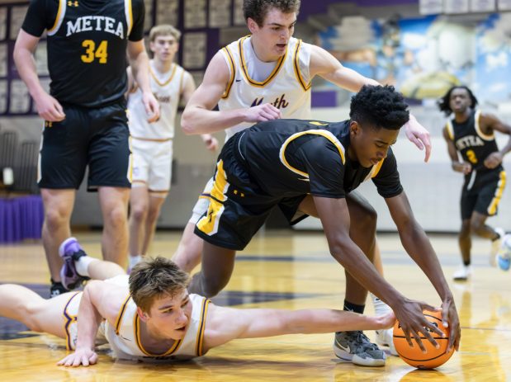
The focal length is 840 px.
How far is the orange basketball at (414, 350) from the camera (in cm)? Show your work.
Edge pixels: (423, 310), (446, 362)
True size ≈ 24.3 cm
Size in the image = √((446 − 423)² + (362 − 310)²) = 57 px
Depth = focal length × true size ÷ size in the image = 840 × 24.3 ÷ 57 = 358.1 cm
